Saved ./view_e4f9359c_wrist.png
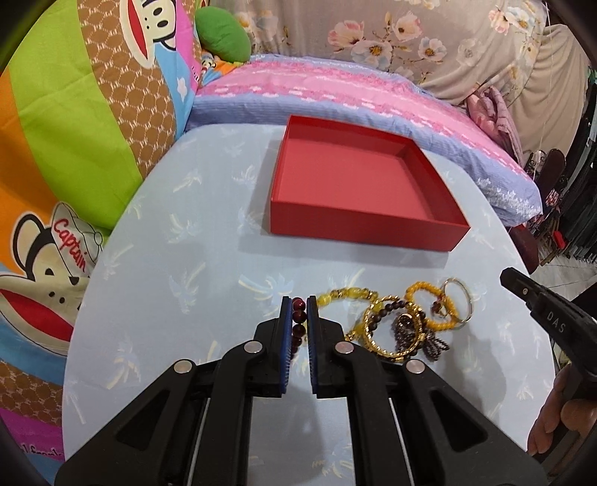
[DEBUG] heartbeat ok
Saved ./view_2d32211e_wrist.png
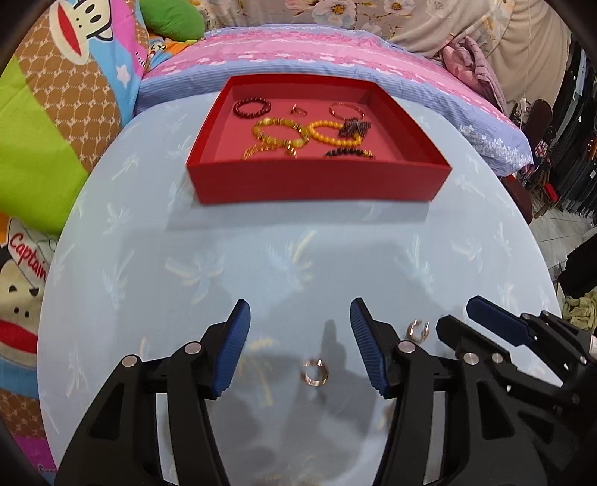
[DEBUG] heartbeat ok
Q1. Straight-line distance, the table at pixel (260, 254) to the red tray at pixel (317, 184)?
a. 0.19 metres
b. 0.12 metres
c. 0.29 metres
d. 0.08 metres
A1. d

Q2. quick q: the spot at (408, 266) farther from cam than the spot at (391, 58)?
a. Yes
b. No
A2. b

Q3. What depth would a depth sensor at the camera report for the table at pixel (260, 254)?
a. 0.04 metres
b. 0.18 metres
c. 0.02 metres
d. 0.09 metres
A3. b

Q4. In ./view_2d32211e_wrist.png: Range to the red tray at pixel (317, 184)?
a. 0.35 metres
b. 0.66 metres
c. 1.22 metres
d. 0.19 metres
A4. d

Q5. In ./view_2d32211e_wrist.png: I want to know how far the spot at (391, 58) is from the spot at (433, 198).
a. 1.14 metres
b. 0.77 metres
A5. b

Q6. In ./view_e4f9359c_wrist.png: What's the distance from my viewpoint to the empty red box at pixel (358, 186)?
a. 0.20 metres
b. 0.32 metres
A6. b

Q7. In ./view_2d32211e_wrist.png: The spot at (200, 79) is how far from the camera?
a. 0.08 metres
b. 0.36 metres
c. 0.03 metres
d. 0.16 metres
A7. b

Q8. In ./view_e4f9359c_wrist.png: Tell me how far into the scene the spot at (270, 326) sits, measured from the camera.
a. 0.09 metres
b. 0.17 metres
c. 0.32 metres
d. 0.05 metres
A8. a

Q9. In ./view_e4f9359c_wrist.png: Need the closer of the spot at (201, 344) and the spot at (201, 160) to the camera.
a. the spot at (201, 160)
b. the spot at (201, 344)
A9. b

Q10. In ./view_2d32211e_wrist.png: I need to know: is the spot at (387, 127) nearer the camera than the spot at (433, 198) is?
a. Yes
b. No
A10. b

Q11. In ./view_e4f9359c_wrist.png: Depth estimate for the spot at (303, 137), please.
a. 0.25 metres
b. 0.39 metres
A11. b

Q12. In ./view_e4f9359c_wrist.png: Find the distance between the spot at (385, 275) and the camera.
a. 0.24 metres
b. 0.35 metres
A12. a

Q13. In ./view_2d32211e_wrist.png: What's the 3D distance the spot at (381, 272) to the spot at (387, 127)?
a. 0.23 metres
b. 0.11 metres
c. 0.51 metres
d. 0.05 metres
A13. a

